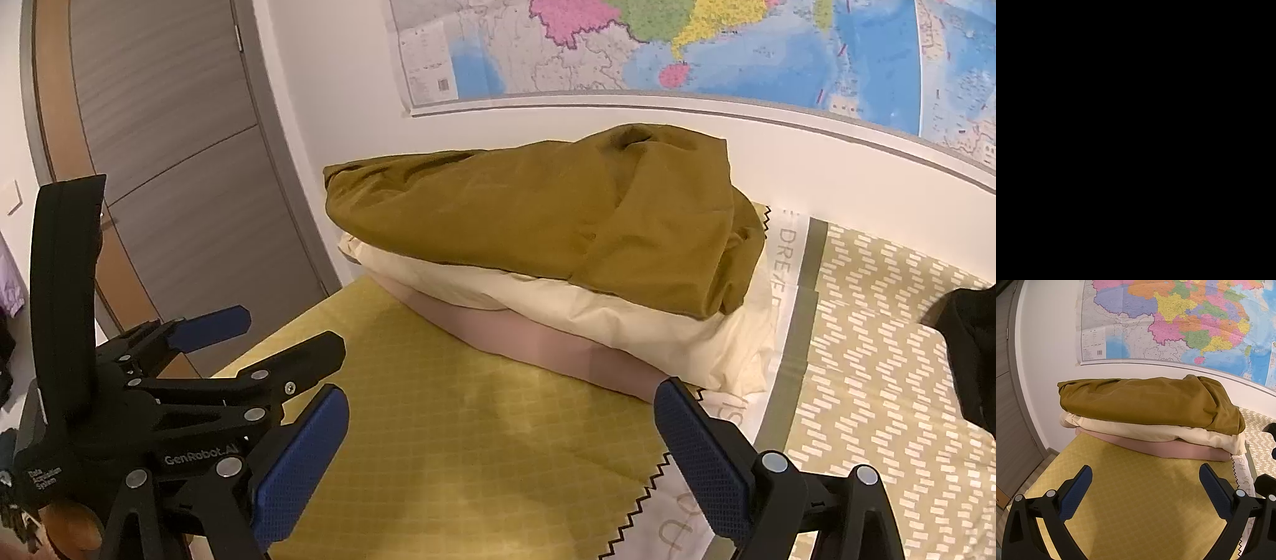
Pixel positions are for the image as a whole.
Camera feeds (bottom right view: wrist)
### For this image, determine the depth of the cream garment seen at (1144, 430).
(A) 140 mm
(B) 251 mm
(B) 251 mm

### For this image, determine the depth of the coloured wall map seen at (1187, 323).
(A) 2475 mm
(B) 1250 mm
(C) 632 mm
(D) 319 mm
(D) 319 mm

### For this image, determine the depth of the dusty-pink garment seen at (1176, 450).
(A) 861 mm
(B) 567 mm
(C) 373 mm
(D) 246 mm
(D) 246 mm

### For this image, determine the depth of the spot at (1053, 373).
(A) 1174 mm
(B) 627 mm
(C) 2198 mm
(B) 627 mm

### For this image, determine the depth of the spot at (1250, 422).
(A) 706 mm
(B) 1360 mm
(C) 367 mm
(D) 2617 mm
(C) 367 mm

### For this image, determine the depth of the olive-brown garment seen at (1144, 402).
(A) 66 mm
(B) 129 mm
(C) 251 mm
(C) 251 mm

